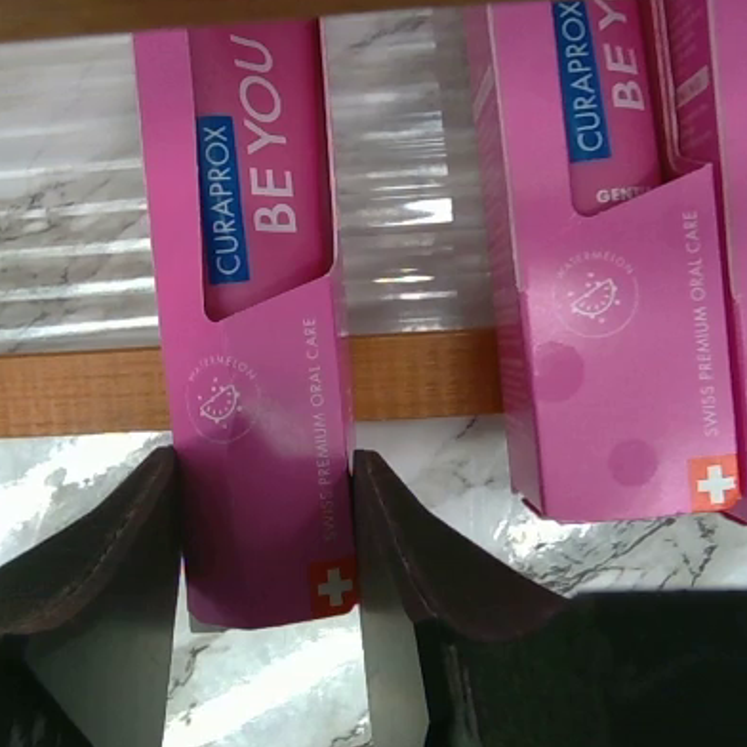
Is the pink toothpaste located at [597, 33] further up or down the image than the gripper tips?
The pink toothpaste located at [597, 33] is further up in the image.
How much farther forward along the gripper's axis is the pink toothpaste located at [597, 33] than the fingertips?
0.055 meters along the approach axis.
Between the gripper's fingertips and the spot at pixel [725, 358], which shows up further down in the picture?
In the picture, the gripper's fingertips appear further down.
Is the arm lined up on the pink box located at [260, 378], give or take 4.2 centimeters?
yes
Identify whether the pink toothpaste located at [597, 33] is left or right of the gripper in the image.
The answer is right.
